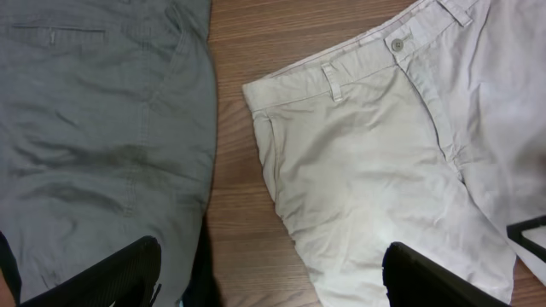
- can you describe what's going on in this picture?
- two pieces of clothing that look like trousers or shorts are laid out, a dark grey-green one on the left and a pale cream one on the right. dark gripper parts poke in along the bottom and right edges.
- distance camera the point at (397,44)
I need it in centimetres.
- Around 38.8 centimetres
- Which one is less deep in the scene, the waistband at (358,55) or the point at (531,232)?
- The point at (531,232)
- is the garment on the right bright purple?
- no, it's pale cream or off-white.
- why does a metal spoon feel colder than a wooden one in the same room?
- metal conducts heat away from your hand faster than wood does.
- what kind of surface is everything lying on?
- it's all on a brown wood-grain surface.
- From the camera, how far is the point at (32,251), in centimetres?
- Around 39.2 centimetres
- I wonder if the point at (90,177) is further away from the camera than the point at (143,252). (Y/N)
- Y
